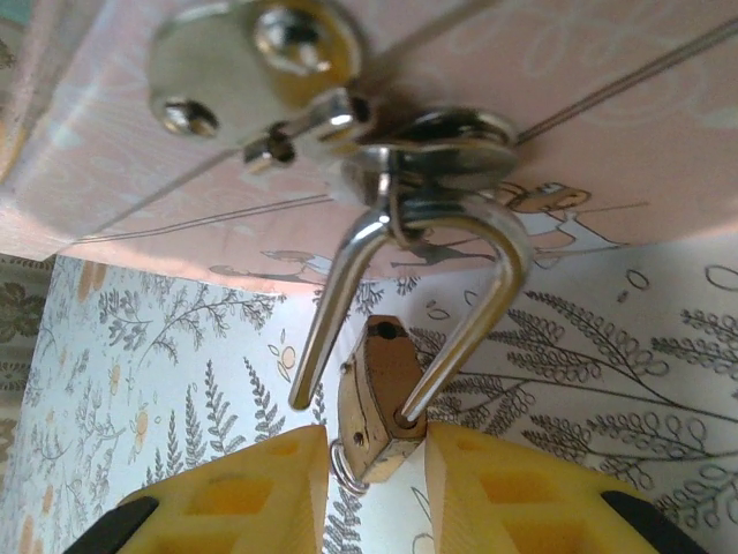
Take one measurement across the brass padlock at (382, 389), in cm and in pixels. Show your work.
Actual size ≈ 3.7 cm
Endpoints: (382, 315), (382, 479)
Apparent size = 479 - 315 = 164 px
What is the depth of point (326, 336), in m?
0.07
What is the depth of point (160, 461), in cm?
20.3
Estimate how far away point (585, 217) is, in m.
0.07
